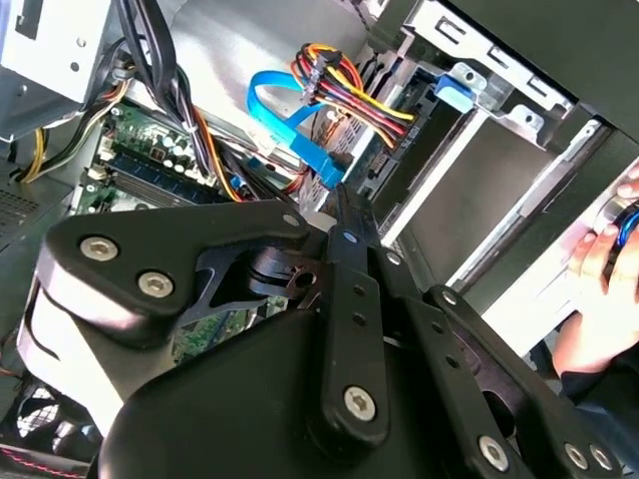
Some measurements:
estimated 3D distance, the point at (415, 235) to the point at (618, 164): 6.0 in
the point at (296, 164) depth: 11.6 in
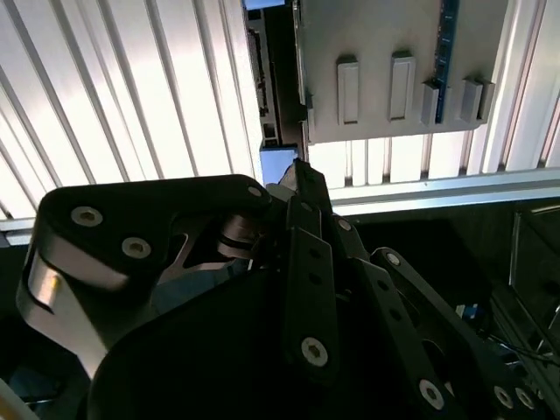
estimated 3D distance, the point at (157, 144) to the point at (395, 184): 10.0 in
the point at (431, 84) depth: 11.7 in
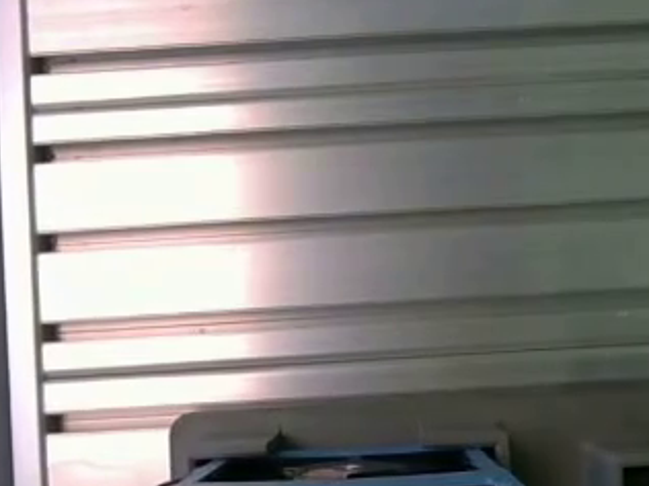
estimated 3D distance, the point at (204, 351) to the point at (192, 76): 4.8 in
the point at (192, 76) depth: 14.8 in
